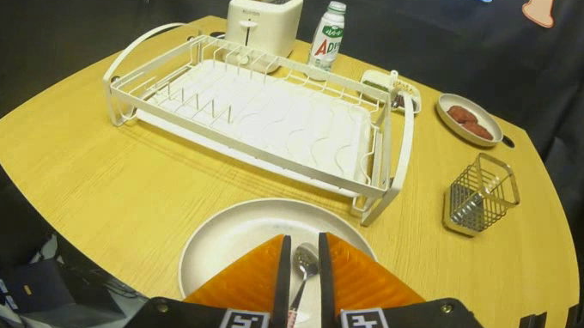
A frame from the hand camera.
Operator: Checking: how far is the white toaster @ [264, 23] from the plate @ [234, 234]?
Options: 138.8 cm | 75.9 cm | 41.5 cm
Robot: 41.5 cm
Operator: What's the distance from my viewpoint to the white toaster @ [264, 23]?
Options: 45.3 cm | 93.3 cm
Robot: 45.3 cm
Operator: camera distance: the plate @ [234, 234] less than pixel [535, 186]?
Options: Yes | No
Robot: Yes
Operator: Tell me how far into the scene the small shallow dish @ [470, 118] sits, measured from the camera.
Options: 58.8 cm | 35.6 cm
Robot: 58.8 cm
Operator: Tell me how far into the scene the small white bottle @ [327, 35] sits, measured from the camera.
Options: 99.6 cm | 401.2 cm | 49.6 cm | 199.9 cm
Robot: 49.6 cm
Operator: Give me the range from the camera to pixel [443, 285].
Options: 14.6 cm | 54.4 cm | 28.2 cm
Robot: 28.2 cm
